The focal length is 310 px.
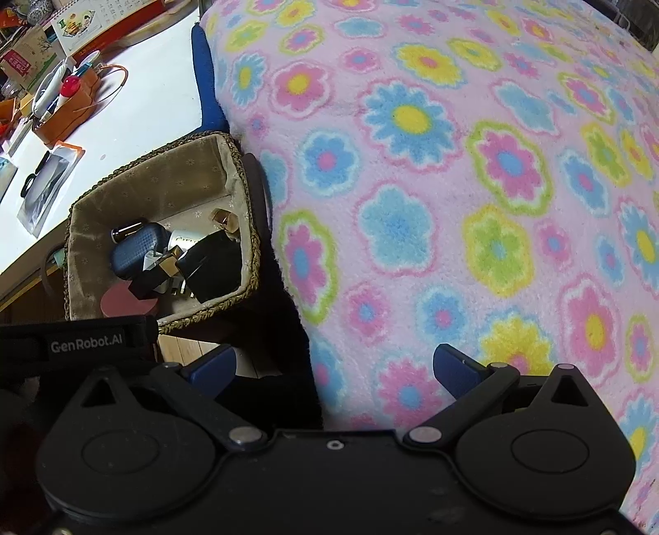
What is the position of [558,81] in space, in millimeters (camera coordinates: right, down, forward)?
(231, -201, 209)

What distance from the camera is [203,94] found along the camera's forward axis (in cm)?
33.8

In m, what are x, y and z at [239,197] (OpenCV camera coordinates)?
(-0.088, -0.069, 0.260)

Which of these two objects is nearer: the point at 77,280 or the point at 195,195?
the point at 77,280

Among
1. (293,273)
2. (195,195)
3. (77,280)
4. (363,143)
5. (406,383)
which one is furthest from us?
(195,195)

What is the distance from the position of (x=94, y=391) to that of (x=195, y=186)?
1.012ft

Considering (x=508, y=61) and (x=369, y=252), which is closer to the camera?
(x=369, y=252)

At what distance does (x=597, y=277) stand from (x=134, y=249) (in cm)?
44.5

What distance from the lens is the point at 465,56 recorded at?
214 mm

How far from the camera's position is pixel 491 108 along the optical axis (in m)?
0.194

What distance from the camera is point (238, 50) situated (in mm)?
270

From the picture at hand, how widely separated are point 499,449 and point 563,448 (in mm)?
15

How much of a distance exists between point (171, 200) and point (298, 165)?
0.201 meters

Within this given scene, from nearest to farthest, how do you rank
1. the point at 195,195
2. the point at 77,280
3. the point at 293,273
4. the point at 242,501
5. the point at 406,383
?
the point at 242,501, the point at 406,383, the point at 293,273, the point at 77,280, the point at 195,195

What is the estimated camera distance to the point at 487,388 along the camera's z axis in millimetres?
74

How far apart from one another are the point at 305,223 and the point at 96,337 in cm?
15.2

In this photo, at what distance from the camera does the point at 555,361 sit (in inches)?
5.77

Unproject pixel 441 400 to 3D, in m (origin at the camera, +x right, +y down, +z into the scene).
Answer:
(0.059, 0.072, 0.157)

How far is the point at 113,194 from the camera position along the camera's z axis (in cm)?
28.0

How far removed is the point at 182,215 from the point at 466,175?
1.058 ft

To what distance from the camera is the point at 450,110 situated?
194 millimetres

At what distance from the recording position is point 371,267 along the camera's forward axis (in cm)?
18.4

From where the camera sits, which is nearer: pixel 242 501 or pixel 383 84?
pixel 242 501
